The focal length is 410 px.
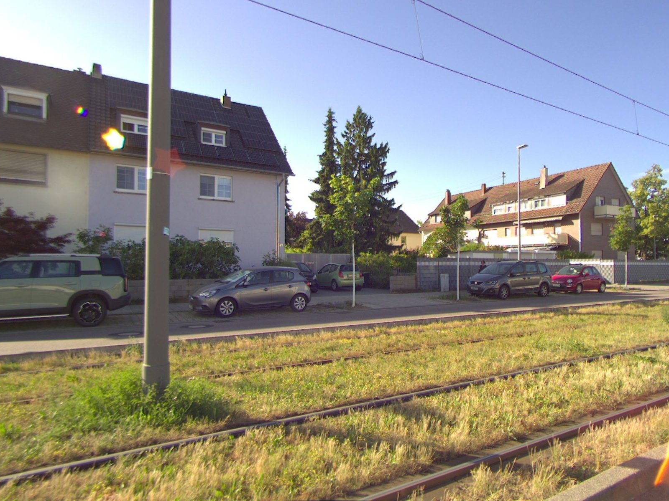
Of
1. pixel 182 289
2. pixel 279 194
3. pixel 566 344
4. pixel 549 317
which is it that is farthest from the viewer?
pixel 279 194

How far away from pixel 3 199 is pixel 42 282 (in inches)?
417

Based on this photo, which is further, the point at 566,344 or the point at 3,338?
the point at 3,338

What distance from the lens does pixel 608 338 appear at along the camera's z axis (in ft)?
26.9

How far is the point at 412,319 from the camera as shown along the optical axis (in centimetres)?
1034

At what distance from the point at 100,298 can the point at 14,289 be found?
6.00 ft

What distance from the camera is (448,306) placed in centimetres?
1448

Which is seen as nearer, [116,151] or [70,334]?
[70,334]

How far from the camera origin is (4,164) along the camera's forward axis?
1769 centimetres

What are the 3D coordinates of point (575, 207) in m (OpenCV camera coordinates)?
(24.07, -4.15, 41.06)

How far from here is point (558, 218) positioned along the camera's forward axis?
43072 millimetres

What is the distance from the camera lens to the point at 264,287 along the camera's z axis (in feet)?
43.7

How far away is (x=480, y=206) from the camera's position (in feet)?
178

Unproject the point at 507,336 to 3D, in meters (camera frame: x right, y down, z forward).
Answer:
(3.33, 1.59, 7.92)

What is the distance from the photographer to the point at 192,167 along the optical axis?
21.6 meters

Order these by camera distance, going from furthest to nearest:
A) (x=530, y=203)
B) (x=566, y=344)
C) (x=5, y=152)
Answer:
(x=530, y=203) → (x=5, y=152) → (x=566, y=344)

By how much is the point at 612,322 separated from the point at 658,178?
59679 millimetres

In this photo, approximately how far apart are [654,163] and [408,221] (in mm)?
37098

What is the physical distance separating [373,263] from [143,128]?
21.2 metres

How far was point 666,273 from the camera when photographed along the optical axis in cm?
3706

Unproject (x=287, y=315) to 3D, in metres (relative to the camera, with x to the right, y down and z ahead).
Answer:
(-1.43, 1.90, 12.41)

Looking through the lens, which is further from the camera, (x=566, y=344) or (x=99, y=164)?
(x=99, y=164)

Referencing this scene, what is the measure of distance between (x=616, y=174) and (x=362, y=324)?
46.5m
